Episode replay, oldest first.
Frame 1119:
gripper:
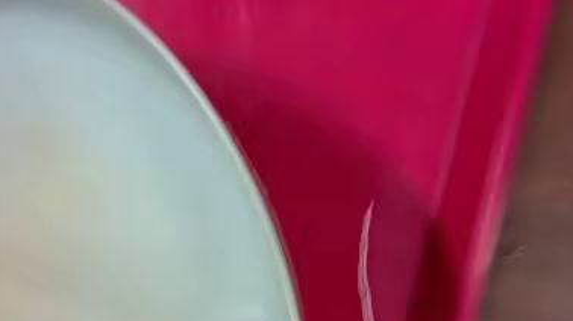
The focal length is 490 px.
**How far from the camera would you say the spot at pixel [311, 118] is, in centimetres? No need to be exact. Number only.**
16

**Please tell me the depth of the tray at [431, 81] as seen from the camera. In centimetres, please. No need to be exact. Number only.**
16

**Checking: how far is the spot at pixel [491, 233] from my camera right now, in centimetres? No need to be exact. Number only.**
16

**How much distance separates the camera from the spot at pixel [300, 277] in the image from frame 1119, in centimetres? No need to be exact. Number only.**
16

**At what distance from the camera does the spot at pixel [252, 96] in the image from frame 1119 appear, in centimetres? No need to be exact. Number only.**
16

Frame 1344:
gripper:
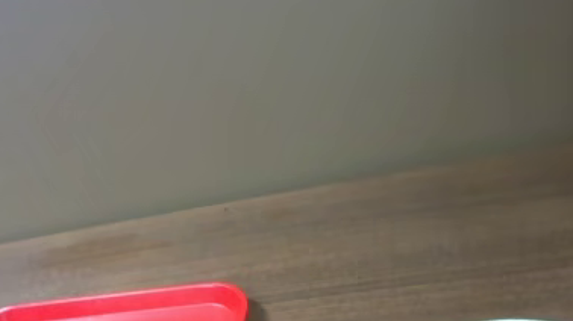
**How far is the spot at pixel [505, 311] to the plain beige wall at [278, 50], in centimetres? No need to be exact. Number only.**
38

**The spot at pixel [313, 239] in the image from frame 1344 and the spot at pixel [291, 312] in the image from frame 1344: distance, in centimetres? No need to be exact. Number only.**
12

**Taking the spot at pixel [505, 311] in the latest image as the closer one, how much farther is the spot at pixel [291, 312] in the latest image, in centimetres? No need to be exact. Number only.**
5

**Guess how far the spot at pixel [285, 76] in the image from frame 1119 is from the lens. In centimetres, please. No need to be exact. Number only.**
16

